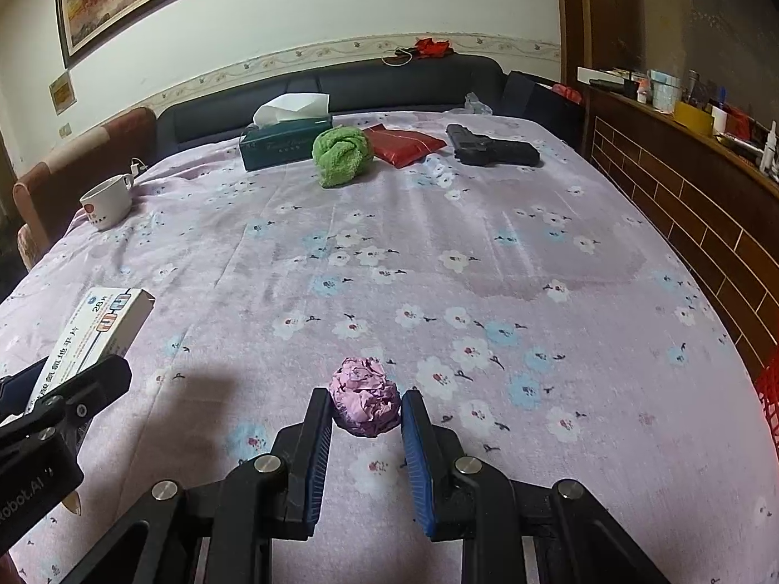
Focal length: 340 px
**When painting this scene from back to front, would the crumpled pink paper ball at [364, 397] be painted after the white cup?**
yes

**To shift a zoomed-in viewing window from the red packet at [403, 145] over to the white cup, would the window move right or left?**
left

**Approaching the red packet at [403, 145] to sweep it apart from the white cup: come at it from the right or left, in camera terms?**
left

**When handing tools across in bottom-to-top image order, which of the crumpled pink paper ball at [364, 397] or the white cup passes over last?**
the white cup

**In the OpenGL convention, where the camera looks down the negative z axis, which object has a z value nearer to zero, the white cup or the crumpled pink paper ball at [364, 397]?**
the crumpled pink paper ball

